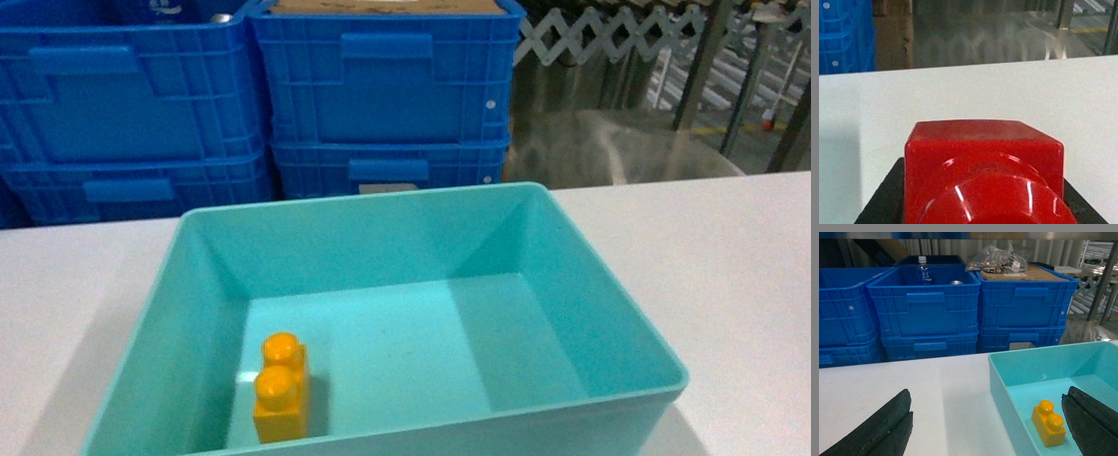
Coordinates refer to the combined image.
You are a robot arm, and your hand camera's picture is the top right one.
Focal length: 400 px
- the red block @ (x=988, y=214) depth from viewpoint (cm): 6.3
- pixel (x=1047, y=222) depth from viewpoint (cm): 6.5
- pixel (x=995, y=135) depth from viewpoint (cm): 7.8
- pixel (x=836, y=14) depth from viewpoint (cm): 63.6
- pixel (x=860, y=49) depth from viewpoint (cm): 80.4
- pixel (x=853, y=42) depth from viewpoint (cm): 72.1
